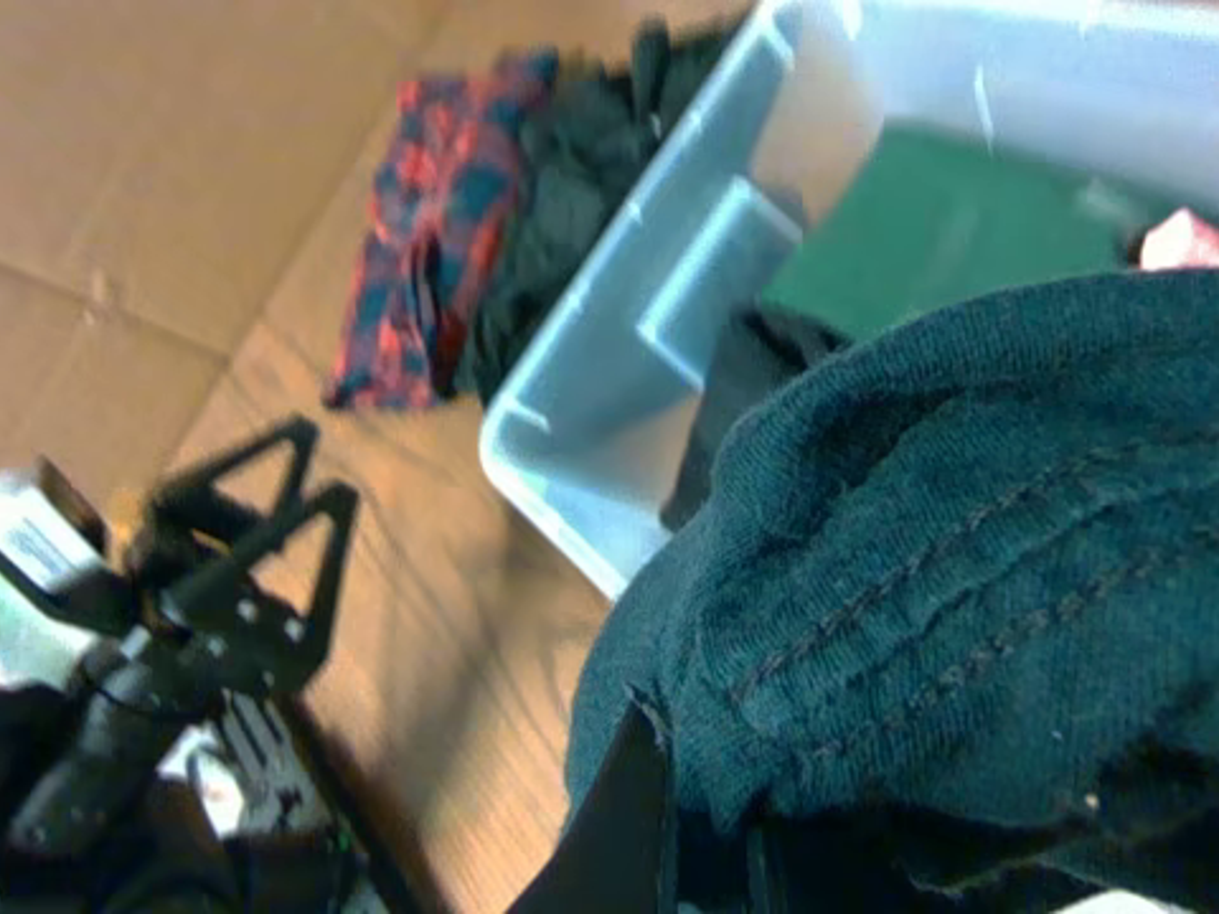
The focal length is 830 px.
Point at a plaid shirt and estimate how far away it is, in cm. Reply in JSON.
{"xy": [453, 181], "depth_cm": 65.0}
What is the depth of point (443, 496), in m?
0.599
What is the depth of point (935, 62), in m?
0.346
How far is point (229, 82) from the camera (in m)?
0.778
